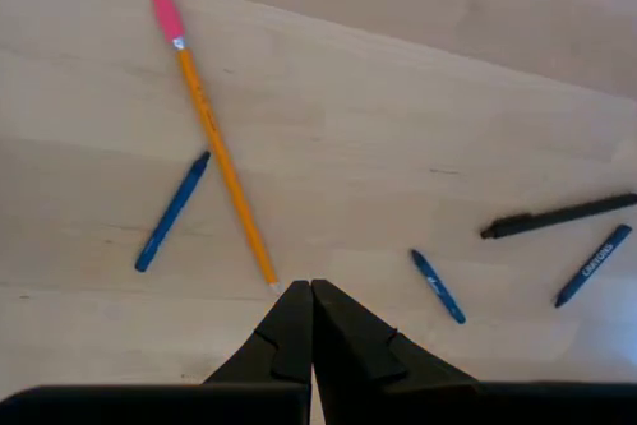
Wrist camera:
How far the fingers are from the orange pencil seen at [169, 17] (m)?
0.182 metres
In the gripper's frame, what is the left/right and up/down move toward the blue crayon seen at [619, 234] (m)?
0.287 metres to the right and 0.066 metres down
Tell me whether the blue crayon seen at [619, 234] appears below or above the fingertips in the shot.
above
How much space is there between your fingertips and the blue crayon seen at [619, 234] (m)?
0.374 metres
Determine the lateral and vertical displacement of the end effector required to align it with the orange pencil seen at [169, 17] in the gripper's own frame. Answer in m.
0.063 metres to the left and 0.087 metres up
